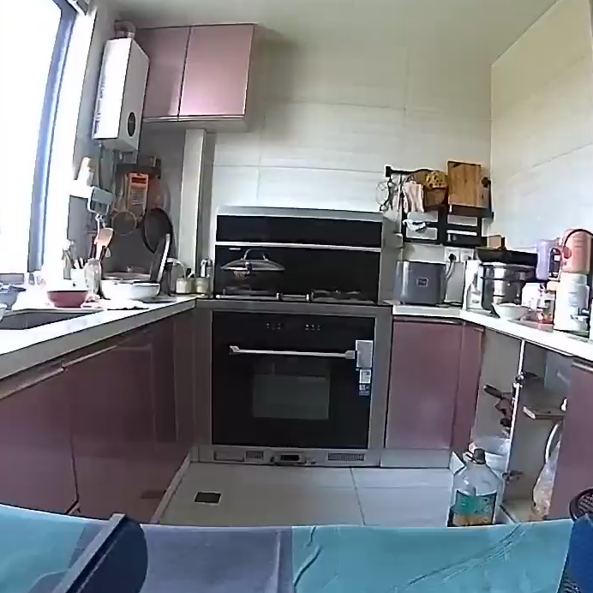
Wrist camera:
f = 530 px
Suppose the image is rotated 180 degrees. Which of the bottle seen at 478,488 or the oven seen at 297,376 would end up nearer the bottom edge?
the oven
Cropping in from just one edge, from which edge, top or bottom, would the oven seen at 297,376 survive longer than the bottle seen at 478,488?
bottom
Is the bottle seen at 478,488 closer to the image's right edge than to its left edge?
yes
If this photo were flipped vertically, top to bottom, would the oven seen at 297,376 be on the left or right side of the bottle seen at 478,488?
left
